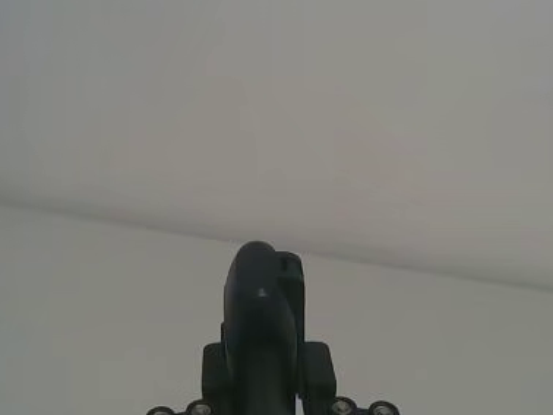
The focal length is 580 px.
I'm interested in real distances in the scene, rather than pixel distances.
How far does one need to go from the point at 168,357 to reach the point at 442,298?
27.7cm

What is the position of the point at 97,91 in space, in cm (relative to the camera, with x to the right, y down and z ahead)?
(-21.6, -14.0, 68.9)

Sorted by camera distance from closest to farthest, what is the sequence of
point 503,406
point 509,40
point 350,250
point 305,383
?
point 305,383
point 503,406
point 509,40
point 350,250

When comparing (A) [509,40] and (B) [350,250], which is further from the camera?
(B) [350,250]

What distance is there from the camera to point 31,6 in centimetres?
66.7

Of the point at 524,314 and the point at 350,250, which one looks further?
the point at 350,250

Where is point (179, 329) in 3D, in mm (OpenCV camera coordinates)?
(-87, 110, 507)

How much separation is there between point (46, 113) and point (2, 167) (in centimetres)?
11.8

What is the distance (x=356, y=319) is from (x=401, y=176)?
0.598ft

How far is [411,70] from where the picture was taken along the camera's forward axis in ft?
1.928

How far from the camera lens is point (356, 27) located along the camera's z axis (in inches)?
23.01

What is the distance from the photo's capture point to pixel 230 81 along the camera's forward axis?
0.640m

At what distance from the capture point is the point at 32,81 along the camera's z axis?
708 mm

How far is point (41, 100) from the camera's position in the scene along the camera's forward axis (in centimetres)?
71.5

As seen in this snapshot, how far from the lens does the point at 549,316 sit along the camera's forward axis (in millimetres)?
561

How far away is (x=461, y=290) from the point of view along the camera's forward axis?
0.595 m

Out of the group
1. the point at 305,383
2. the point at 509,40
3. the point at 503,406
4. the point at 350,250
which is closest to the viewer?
the point at 305,383

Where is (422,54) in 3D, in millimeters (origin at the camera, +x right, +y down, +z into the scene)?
(142, -149, 579)

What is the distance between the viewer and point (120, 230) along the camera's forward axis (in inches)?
27.39

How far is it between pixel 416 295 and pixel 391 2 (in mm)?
286

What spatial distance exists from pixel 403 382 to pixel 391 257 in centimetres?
24.1

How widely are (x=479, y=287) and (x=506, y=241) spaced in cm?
6.9

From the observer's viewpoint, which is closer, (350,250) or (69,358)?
(69,358)
